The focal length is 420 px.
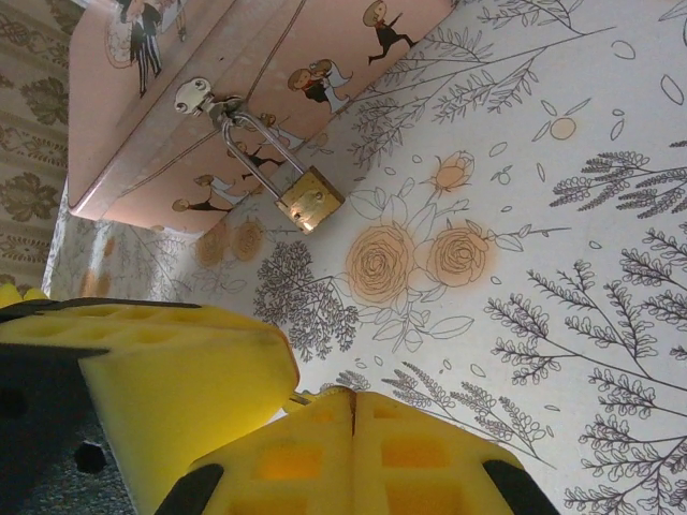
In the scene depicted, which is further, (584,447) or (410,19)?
(410,19)

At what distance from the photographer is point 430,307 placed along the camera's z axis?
0.185m

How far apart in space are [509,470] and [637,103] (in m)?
0.149

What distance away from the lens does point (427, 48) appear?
213mm

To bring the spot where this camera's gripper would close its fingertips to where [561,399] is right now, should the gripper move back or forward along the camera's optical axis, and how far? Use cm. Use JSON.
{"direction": "forward", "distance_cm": 5.4}

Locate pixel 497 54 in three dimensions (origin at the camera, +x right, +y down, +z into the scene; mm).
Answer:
(68, -92, 188)

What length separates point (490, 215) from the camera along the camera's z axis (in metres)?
0.177

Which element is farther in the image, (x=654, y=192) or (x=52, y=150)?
(x=52, y=150)

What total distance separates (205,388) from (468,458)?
0.168 feet

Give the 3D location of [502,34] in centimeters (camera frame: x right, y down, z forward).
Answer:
(7.1, -10.1, 18.8)

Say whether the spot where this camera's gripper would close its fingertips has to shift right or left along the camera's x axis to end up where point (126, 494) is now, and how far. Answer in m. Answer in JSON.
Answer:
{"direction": "left", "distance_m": 0.041}

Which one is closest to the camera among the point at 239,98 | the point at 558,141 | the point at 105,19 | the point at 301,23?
the point at 558,141

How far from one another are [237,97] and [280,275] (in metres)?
0.101

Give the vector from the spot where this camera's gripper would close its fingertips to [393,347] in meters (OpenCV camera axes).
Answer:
(0.020, 0.006, 0.100)

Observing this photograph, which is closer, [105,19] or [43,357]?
[43,357]

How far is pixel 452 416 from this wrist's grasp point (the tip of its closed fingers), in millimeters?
93

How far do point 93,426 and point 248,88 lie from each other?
0.575 ft

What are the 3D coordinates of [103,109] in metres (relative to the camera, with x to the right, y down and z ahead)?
(-0.145, -0.088, 0.248)

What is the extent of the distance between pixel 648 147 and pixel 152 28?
240 mm

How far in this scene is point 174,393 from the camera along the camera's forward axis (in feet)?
0.262

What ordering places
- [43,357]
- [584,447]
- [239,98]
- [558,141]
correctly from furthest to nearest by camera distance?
[239,98] → [558,141] → [584,447] → [43,357]

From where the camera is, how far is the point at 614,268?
145 millimetres

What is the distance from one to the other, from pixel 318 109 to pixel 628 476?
0.699ft

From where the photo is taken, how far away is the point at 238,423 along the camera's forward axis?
0.286 feet

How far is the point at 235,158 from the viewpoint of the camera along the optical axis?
9.77 inches

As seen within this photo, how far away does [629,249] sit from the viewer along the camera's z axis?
0.143m

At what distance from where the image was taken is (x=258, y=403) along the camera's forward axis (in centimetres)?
9.0
